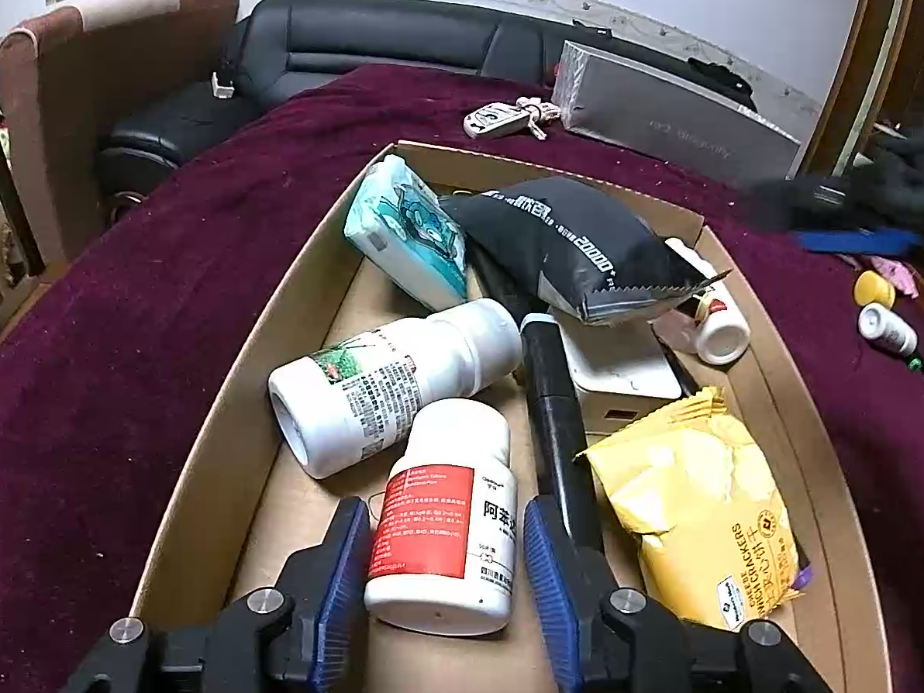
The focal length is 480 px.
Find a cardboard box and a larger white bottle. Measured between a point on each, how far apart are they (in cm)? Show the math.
Cardboard box: at (222, 425), depth ≈ 11.0 cm
Larger white bottle: at (392, 377), depth ≈ 13.1 cm
Difference in the image plane ≈ 4.3 cm
Depth difference = 13.1 − 11.0 = 2.1 cm
Straight-line distance = √(difference in the image plane² + depth difference²) = √(4.3² + 2.1²) = 4.8 cm
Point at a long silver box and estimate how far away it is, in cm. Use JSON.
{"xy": [672, 108], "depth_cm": 40.6}
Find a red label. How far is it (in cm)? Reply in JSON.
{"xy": [445, 525], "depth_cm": 10.1}
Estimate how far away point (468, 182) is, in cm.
26.2
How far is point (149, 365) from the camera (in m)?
0.16
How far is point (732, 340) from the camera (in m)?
0.20
